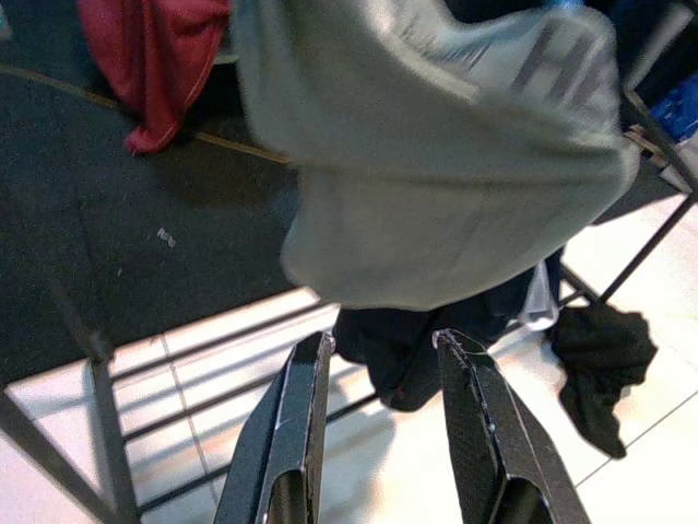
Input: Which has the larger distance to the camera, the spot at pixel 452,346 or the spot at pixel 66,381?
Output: spot at pixel 66,381
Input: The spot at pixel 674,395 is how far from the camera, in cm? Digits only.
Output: 101.4
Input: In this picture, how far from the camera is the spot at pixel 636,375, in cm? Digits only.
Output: 90.4
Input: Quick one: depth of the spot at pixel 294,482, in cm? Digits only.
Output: 6.9
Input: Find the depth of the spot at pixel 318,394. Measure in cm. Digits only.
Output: 8.6
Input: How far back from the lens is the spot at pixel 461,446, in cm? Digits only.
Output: 8.6
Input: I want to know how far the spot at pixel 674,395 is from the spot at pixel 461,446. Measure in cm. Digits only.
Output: 121.5
